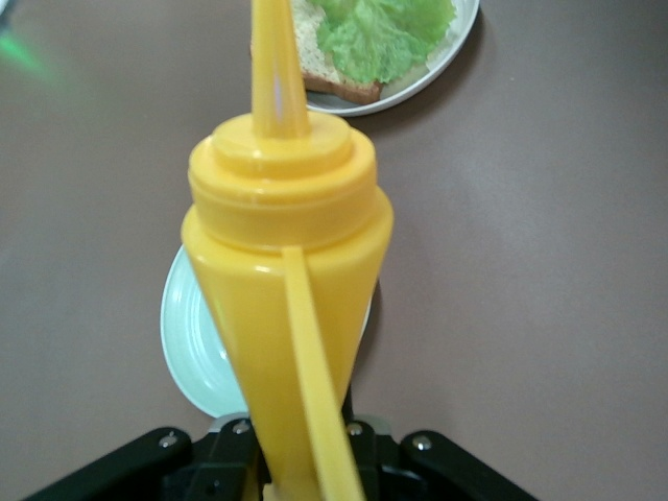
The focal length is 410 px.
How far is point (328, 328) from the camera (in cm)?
9.9
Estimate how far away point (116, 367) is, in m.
0.39
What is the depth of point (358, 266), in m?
0.10
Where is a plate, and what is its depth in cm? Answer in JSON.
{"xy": [395, 93], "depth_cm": 34.4}
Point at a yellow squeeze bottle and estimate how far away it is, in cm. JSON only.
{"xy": [286, 230], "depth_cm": 9.1}
